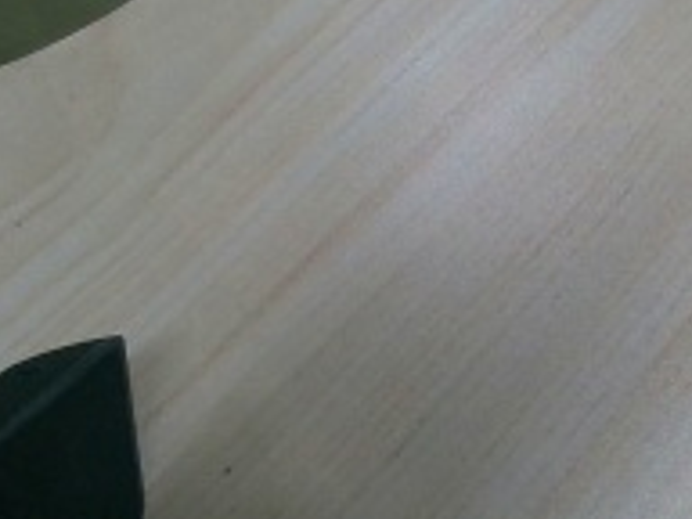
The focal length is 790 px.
Operator: distance from camera to the spot at pixel column 91, row 477?
Options: 22.9 centimeters | 39.5 centimeters | 7.7 centimeters | 13.3 centimeters
Robot: 7.7 centimeters
Operator: distance from camera to the spot at pixel column 459, row 77?
Options: 6.7 centimeters | 13.0 centimeters
Robot: 13.0 centimeters
Operator: distance from camera to the spot at pixel column 81, row 268?
Options: 11.9 centimeters | 5.5 centimeters | 56.9 centimeters | 26.0 centimeters
Robot: 11.9 centimeters
